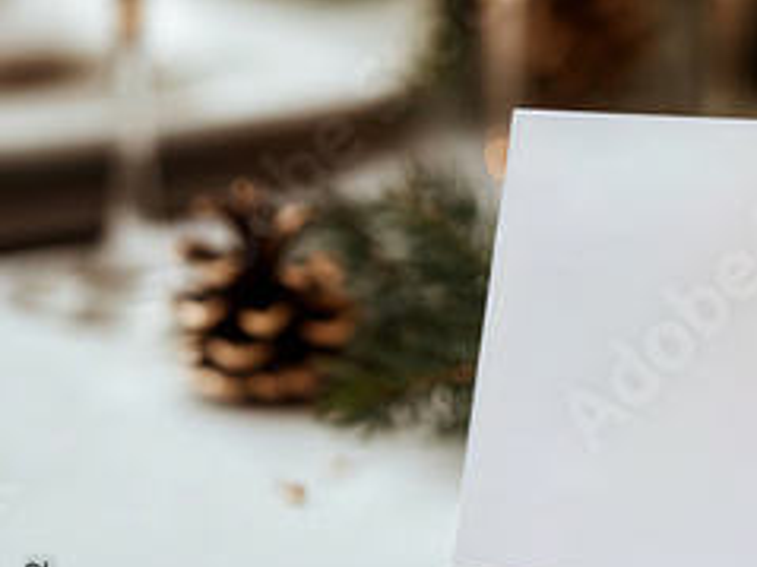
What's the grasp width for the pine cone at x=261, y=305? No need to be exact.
38 millimeters

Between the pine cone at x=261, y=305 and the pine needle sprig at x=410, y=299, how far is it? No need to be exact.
35 millimeters

